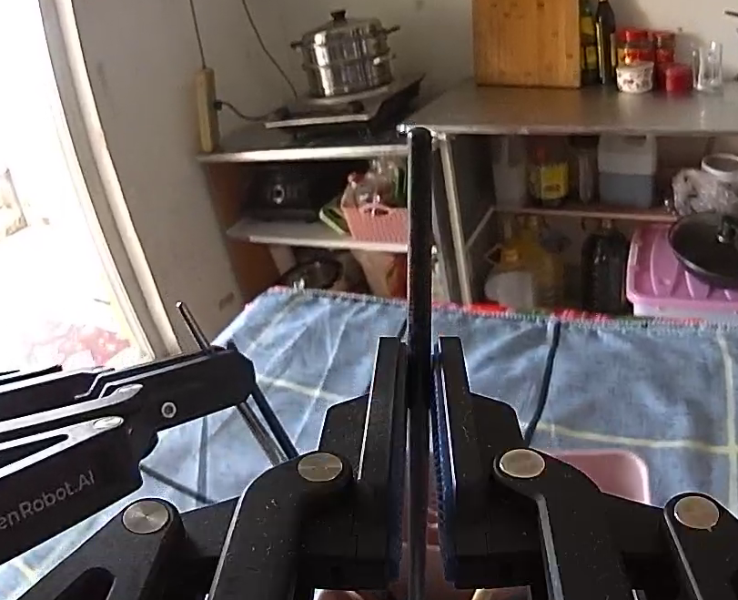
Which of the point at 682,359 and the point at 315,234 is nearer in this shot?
the point at 682,359

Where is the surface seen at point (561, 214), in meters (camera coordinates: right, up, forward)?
(0.527, 0.227, 1.465)

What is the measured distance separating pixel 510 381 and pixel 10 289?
314.7cm

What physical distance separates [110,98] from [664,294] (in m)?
1.438

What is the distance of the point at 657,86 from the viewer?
1.208 meters

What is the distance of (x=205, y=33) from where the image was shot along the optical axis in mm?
1443

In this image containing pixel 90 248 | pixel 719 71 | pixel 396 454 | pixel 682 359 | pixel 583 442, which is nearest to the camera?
pixel 396 454

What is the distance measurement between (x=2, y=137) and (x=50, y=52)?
2.588 meters

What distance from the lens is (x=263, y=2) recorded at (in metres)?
1.607

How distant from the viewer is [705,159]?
1287mm

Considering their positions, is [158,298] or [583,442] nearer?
[583,442]

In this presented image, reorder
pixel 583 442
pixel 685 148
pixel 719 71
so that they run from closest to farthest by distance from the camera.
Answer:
pixel 583 442
pixel 719 71
pixel 685 148

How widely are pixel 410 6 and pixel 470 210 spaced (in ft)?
2.169

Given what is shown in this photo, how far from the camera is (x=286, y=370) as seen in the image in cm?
57.9

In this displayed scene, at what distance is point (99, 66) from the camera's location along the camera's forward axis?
3.962 feet

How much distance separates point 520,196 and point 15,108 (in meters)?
3.083

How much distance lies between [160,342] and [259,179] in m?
0.586

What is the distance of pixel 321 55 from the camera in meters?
1.356

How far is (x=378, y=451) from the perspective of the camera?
0.292ft

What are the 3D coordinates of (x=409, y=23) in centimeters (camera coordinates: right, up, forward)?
(11.5, 82.0, 152.3)

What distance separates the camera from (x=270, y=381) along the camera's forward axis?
22.44 inches

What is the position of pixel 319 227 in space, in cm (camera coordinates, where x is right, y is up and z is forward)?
(-13.8, 20.1, 155.3)

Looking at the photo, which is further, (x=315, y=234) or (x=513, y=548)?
(x=315, y=234)
